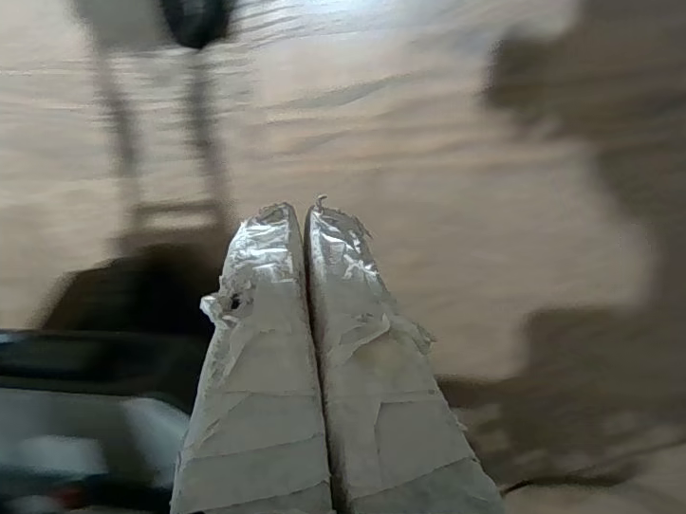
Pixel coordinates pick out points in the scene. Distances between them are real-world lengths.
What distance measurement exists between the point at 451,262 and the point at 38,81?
462 mm

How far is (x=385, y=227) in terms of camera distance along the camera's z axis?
2.044 feet

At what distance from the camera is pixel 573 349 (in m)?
0.66

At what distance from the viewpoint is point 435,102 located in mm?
558

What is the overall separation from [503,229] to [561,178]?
0.07 meters

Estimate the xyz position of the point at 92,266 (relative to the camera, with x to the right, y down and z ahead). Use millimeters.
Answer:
(-301, 11, 695)

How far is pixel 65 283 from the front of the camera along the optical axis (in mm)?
714

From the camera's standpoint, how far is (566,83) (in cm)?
53.9

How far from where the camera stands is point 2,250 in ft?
2.31

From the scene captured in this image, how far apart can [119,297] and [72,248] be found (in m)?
0.15

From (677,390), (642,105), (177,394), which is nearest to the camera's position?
(177,394)

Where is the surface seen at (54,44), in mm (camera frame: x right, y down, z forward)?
(-286, -213, 567)

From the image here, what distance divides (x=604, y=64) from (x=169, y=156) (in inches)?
15.80

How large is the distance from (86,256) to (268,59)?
326 mm

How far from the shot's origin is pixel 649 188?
573 mm

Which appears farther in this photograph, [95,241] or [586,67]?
[95,241]

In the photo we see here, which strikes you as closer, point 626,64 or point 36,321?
point 626,64

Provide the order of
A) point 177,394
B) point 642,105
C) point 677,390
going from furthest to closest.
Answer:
point 677,390 > point 642,105 > point 177,394

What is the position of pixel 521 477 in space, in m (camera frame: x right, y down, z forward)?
(0.208, 0.263, 0.757)

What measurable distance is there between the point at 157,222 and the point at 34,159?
0.511 ft

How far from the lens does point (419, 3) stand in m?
0.52

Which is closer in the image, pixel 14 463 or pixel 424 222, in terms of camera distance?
pixel 14 463

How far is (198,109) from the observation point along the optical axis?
58.3 centimetres
